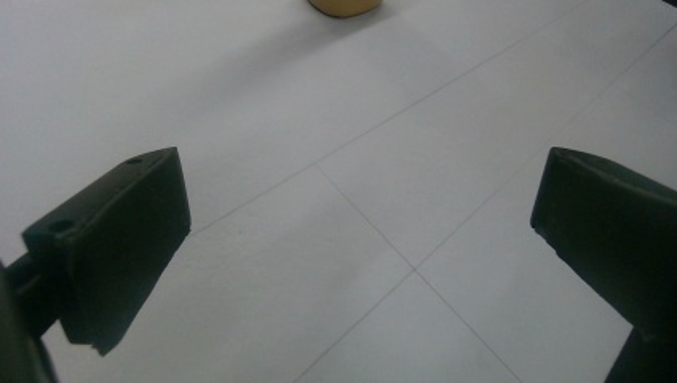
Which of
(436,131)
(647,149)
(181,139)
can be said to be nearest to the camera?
(181,139)

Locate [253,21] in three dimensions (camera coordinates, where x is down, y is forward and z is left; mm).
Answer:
(-149, 301, 75)

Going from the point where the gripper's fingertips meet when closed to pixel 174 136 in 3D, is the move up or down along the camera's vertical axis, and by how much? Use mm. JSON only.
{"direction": "up", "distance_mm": 31}

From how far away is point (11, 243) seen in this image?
173 millimetres

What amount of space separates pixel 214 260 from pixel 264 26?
0.214 m

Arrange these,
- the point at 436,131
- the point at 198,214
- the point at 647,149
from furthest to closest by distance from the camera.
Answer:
the point at 647,149
the point at 436,131
the point at 198,214

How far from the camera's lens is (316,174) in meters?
0.227

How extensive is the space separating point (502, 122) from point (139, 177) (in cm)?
28.2

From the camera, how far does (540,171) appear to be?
10.26 inches

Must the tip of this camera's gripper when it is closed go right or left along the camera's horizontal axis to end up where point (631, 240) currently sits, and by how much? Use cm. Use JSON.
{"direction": "right", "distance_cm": 5.0}

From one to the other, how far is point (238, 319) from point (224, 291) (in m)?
0.017

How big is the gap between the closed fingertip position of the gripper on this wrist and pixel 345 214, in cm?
10.8

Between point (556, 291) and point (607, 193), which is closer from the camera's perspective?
point (607, 193)

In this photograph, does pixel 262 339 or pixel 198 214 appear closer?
pixel 262 339

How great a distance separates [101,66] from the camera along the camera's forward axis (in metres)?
0.246

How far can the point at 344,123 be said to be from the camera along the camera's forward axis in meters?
0.255

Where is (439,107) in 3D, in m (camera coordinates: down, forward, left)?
(-0.068, 0.281, -0.082)

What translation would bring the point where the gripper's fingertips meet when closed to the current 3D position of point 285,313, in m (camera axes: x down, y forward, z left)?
(0.067, 0.069, 0.032)

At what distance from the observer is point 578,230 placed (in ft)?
0.245

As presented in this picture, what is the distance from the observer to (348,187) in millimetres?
225

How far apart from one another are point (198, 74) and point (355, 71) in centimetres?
12.3

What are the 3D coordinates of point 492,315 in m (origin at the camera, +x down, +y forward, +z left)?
(0.070, 0.195, -0.087)

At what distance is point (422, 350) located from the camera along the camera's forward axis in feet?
0.584

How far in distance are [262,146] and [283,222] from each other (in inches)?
2.32

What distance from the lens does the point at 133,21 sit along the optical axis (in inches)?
10.89

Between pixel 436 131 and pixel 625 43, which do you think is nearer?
pixel 436 131

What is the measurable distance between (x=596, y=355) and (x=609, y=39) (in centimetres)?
36.2
